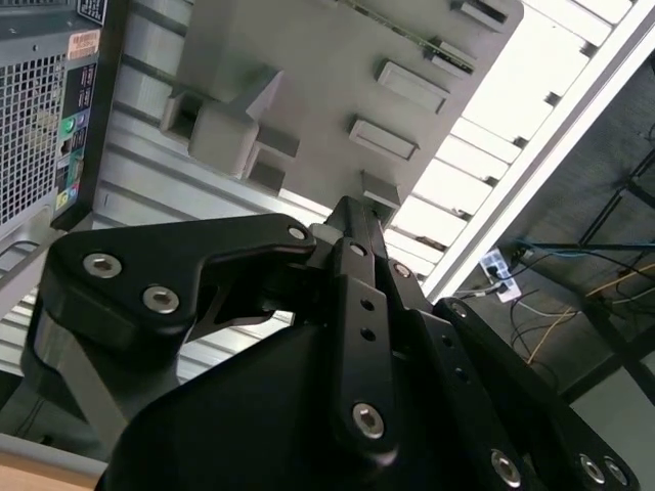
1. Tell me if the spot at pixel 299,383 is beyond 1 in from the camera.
yep
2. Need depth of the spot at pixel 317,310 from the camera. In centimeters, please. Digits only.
10.9
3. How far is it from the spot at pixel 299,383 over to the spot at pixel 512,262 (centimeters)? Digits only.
142.0
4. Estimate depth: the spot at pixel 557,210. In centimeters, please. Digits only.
127.0
